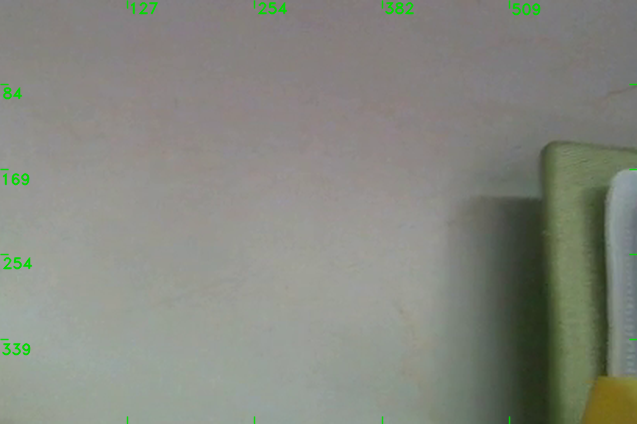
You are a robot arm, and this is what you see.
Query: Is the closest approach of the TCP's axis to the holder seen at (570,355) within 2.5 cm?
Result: No
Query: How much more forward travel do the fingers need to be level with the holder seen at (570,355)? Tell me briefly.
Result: Looks like 1.4 cm.
